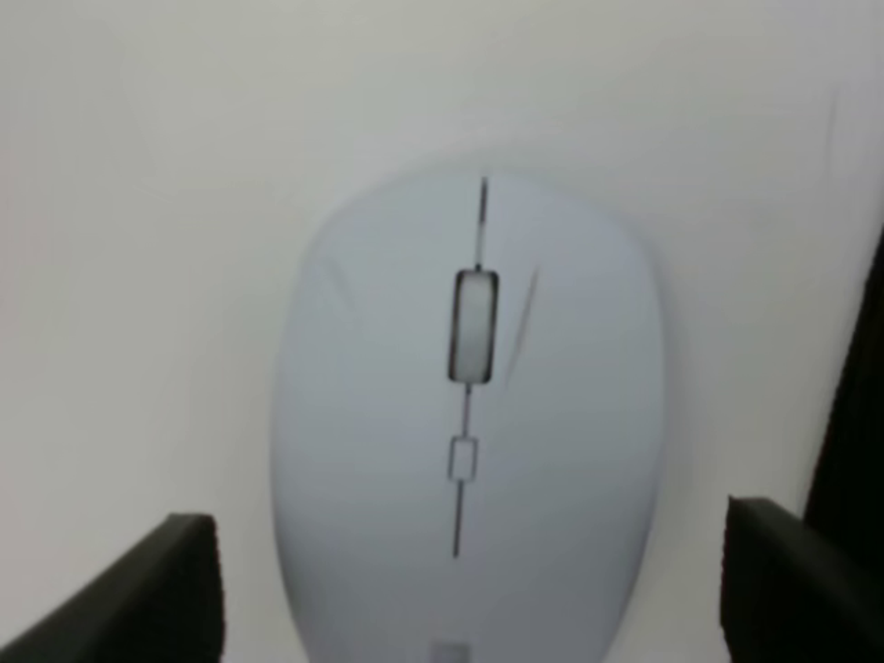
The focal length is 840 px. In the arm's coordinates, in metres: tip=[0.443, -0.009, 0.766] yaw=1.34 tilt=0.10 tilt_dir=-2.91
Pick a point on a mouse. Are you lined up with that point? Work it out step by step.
Mouse: at (467, 427)
Going straight down, the gripper lands at: (461, 481)
Gap right in the picture ≈ 0.001 m
Gap up in the picture ≈ 0.008 m
Picture right, in the arm's axes = (cos(yaw), sin(yaw)) = (cos(1.34), sin(1.34)) = (0.229, 0.973)
Picture up, in the arm's axes = (-sin(yaw), cos(yaw)) = (-0.973, 0.229)
Move = gap right * picture right + gap up * picture up = 0.001 * (0.229, 0.973) + 0.008 * (-0.973, 0.229) = (-0.008, 0.003) m
Target = tip + move = (0.443, -0.009) + (-0.008, 0.003) = (0.435, -0.006) m
Distance to move = sqrt((-0.008)^2 + 0.003^2) = 0.009 m
Lined up (within 0.02 m)? 0.009 < 0.02, so yes
